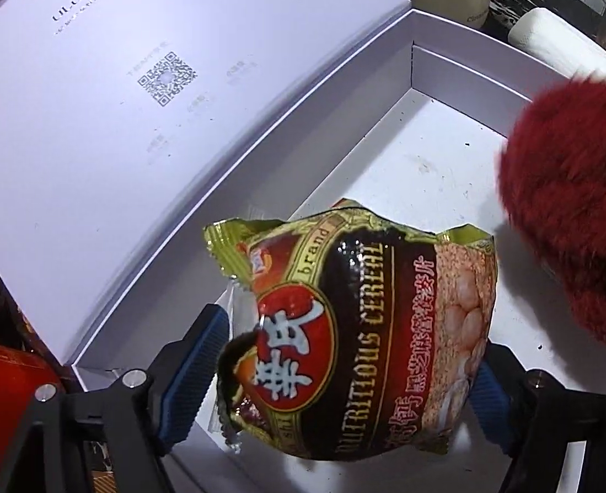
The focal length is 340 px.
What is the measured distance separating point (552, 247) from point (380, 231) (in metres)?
0.060

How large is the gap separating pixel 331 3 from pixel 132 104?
0.317 feet

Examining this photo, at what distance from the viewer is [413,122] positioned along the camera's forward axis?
6.56 inches

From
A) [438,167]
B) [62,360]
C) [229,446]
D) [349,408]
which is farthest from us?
[438,167]

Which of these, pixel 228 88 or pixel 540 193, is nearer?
pixel 540 193

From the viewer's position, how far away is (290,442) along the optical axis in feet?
0.220

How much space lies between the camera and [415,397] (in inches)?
2.68

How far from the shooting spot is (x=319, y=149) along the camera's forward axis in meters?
0.147

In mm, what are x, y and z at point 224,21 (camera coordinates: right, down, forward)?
(-36, -94, 117)

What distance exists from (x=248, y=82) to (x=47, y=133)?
91 millimetres

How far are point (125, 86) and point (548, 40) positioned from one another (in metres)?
0.239

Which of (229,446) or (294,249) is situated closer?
(294,249)

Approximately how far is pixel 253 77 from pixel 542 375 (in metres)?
0.138

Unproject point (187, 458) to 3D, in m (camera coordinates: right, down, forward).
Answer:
(-0.049, 0.087, 0.113)

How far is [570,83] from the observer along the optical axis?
2.51 inches

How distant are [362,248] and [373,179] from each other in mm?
99

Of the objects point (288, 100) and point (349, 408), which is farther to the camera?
point (288, 100)

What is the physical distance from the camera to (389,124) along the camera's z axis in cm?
16.9

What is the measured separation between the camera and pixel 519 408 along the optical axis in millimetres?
62

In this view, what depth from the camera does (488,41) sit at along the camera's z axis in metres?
0.114

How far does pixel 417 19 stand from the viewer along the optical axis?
0.425ft

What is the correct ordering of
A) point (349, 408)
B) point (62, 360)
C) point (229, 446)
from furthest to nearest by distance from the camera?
point (229, 446) → point (62, 360) → point (349, 408)

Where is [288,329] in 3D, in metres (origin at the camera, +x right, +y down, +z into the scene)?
(-0.003, 0.016, 0.064)
